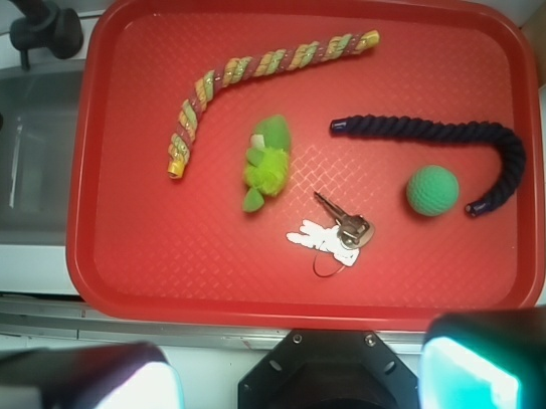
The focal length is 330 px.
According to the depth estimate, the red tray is 27.9 cm from the camera.
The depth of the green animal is 24.7 cm.
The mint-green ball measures 3.9 cm across.
